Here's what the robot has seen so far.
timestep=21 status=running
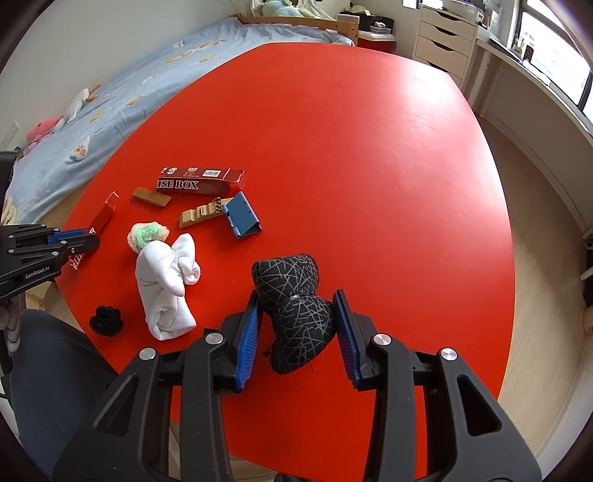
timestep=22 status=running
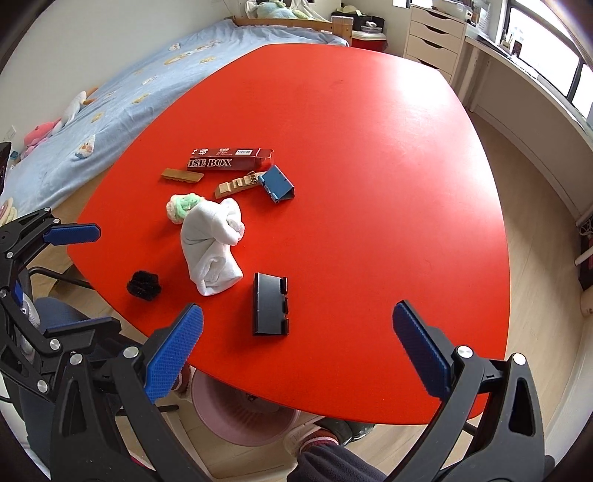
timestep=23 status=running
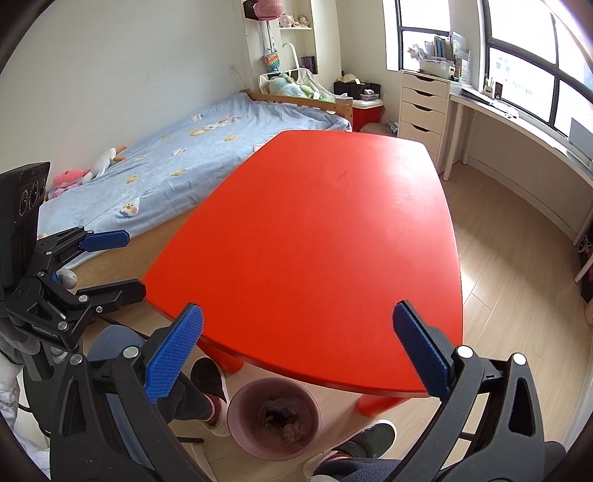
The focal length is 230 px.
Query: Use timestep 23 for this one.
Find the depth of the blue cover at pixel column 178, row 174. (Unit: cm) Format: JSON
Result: {"estimate_cm": 70.4}
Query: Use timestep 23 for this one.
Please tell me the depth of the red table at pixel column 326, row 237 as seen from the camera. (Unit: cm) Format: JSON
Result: {"estimate_cm": 37.1}
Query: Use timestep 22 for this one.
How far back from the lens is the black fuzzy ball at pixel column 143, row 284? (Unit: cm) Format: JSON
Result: {"estimate_cm": 14.2}
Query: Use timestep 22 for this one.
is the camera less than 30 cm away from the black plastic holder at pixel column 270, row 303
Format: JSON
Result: {"estimate": true}
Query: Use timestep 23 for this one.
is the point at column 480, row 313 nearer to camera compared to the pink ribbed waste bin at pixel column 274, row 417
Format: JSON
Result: {"estimate": false}
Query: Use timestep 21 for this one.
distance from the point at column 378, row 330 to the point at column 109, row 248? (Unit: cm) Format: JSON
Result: {"estimate_cm": 24.4}
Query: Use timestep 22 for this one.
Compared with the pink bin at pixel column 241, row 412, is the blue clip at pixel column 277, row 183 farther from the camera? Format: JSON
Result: {"estimate": false}
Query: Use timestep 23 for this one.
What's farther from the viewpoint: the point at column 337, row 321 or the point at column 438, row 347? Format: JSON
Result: {"estimate": "point at column 337, row 321"}
